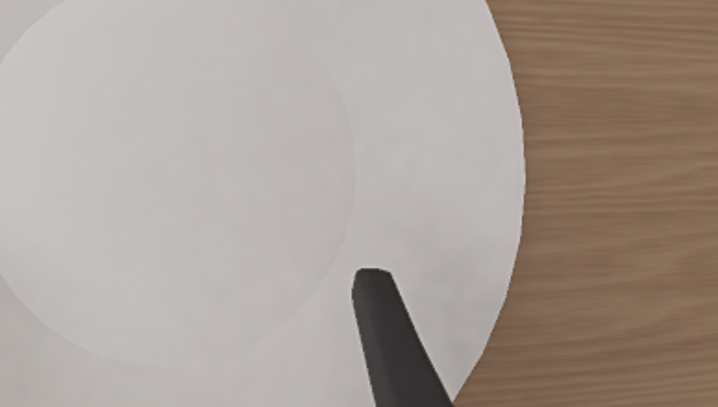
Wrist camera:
how far the surface at (134, 60) from the plate at (141, 165)
(Unit: inches) Round it.
approx. 1 in
how far the surface at (371, 167) from the surface at (578, 13)
(Unit: inches) Round it.
approx. 3 in
how far the surface at (235, 74) from the surface at (546, 313)
(Unit: inches) Round it.
approx. 4 in
how far the surface at (287, 13) from the surface at (185, 60)
(Unit: inches) Round it.
approx. 1 in
In this picture, how far from the camera is the surface at (134, 60), in inches? Round it.
approx. 6 in
Please compare the plate at (141, 165) and the surface at (546, 313) and say which is nearer to the camera.
the plate at (141, 165)
